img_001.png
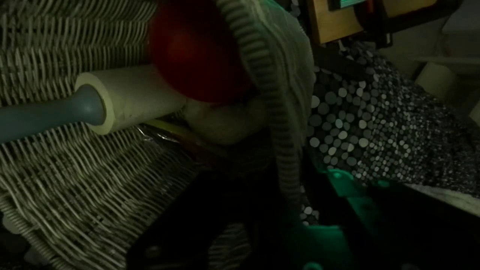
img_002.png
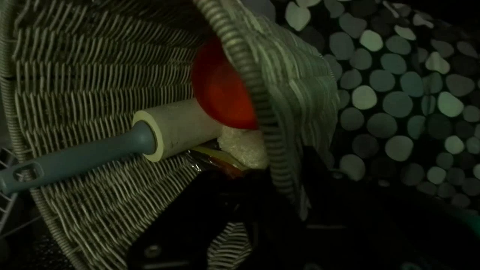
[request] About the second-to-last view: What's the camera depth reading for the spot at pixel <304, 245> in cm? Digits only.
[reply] 7.8
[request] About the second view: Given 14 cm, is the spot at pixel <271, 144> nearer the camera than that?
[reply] Yes.
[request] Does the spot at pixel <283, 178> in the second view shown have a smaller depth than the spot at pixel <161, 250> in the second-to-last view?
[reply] No.
